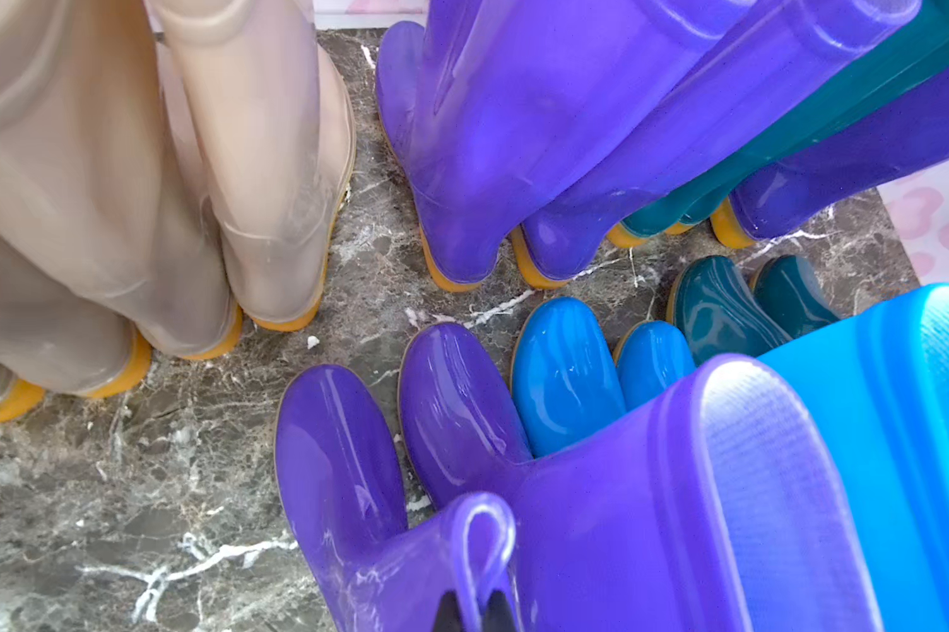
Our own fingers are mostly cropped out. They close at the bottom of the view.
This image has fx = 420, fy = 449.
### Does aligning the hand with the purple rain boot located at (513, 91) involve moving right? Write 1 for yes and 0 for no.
1

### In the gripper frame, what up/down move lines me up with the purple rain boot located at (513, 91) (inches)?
up 4.3 inches

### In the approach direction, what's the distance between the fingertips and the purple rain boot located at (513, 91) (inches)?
~6.9 inches

